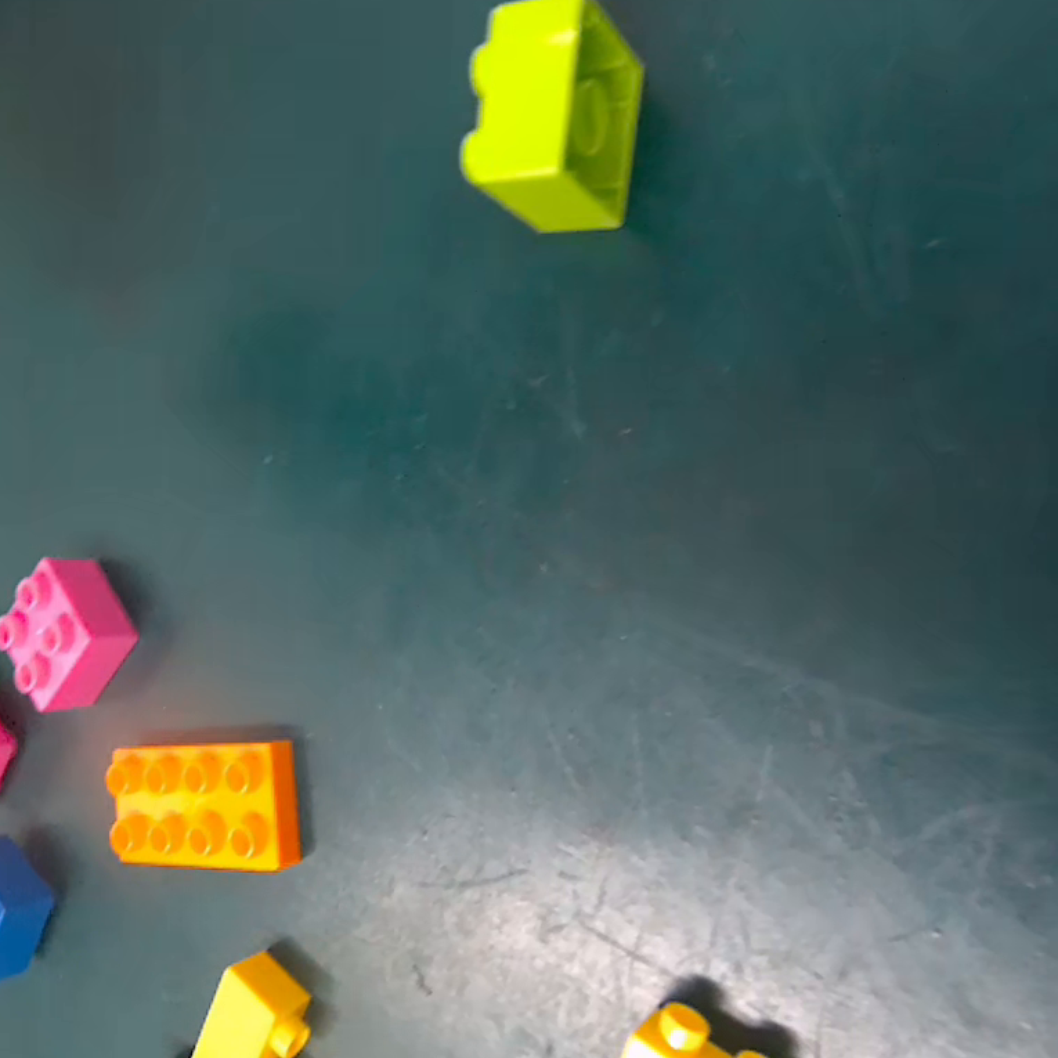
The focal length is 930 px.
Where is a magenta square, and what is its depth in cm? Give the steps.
Location: (65, 634)
Edge pixels: (12, 662), (120, 602)
Size in pixels = √((120 − 12)² + (662 − 602)²) = 124 px
Actual size ≈ 4.0 cm
Distance = focal length × actual size ÷ size in pixels = 930 × 4.0 ÷ 124 = 30.0 cm
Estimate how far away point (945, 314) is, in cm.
17.0
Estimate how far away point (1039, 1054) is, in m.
0.164
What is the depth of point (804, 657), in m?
0.184
